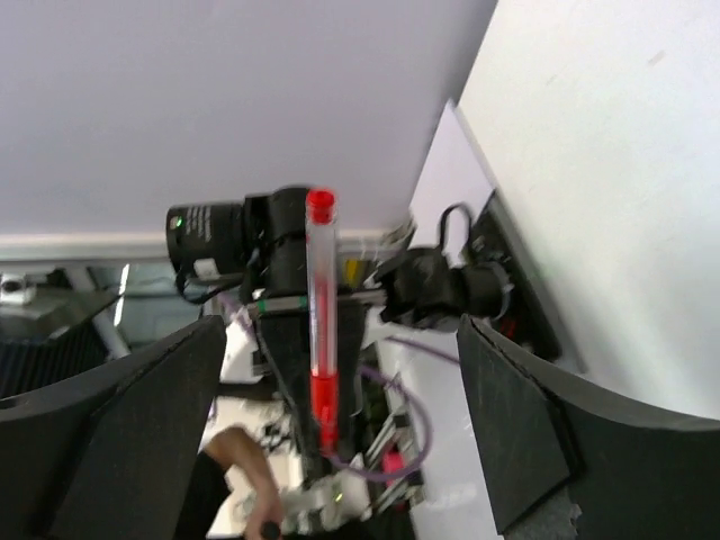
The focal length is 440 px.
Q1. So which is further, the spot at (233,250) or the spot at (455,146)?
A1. The spot at (455,146)

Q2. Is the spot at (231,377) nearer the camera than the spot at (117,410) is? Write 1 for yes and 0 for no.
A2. 0

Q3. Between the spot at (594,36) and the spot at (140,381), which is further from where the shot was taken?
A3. The spot at (594,36)

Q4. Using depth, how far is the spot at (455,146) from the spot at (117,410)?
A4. Approximately 0.614 m

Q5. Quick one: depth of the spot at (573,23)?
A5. Approximately 0.396 m

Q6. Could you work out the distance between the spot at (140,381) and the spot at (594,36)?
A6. Approximately 0.436 m

